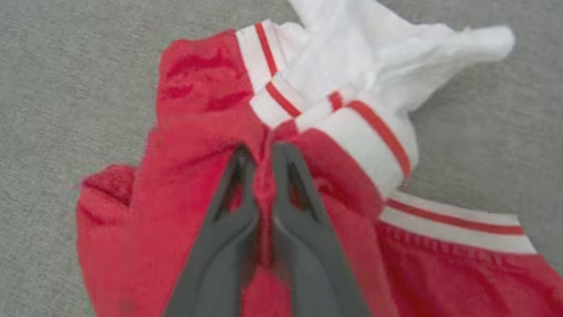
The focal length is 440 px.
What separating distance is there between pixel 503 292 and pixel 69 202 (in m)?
0.19

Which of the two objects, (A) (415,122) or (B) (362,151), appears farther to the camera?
(A) (415,122)

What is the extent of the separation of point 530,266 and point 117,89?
0.644 feet

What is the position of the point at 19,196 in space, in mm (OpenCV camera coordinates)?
(-127, 18, 205)

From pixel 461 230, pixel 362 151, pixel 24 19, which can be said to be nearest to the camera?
pixel 362 151

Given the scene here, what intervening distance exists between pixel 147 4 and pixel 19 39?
0.239 ft

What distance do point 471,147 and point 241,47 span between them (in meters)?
0.11

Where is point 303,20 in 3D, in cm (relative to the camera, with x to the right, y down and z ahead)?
(1.0, -6.7, 20.7)

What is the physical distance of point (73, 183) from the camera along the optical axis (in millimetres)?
202

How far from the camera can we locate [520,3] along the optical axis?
208mm

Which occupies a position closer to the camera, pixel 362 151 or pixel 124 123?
pixel 362 151

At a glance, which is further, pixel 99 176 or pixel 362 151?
pixel 99 176

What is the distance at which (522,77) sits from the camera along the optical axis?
0.20m

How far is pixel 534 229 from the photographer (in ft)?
0.59

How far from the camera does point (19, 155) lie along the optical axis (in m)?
0.21

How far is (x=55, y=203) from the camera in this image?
0.20 m

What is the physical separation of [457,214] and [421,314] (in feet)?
0.14

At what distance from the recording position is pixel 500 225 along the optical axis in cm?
18.0

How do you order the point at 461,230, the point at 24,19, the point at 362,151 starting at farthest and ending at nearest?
1. the point at 24,19
2. the point at 461,230
3. the point at 362,151

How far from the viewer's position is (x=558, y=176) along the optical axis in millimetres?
186

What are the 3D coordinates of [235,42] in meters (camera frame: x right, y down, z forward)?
(-0.021, -0.054, 0.200)

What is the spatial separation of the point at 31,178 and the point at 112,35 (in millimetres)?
82

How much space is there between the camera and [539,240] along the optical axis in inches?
7.11
